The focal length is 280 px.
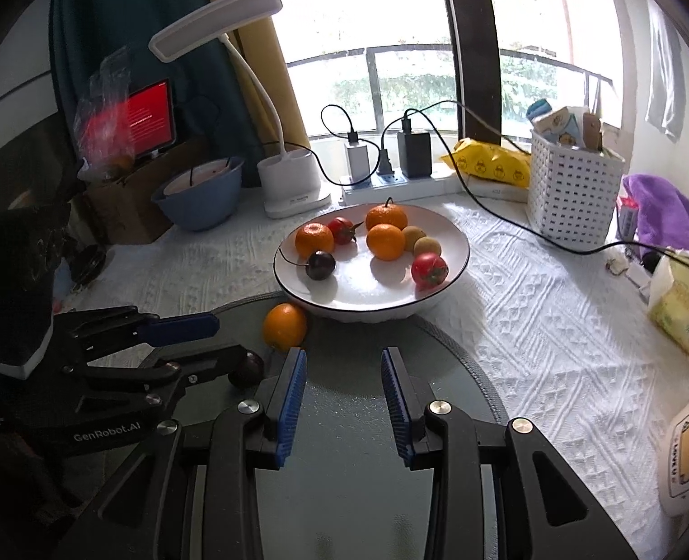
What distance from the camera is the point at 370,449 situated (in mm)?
139

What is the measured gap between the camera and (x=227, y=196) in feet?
1.24

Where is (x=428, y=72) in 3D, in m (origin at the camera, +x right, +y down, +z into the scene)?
(0.526, -1.300, 1.334)

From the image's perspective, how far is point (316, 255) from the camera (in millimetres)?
242

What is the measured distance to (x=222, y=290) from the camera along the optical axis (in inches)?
11.05

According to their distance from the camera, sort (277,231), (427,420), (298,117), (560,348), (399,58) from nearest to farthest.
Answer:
(427,420) < (560,348) < (277,231) < (298,117) < (399,58)

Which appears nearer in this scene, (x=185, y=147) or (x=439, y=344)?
(x=439, y=344)

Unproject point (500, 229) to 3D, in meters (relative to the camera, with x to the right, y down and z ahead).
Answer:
(0.182, -0.059, 0.285)

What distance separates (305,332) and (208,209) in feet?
0.92

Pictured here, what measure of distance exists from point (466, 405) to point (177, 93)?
695 millimetres

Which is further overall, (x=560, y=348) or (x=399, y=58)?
(x=399, y=58)

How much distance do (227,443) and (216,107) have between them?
56.0 centimetres

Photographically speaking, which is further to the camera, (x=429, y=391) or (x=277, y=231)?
(x=277, y=231)

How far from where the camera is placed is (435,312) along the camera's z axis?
213mm

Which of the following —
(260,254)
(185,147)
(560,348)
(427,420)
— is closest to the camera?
(427,420)

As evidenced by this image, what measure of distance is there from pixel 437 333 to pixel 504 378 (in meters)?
0.06

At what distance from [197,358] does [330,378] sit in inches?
3.53

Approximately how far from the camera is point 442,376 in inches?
6.59

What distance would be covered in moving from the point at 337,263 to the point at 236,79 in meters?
0.36

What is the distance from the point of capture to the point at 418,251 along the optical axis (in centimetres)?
24.6

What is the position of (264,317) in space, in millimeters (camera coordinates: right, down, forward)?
(-71, 33, 238)

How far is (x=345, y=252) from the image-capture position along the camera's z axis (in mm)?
283

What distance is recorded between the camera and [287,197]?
0.41m
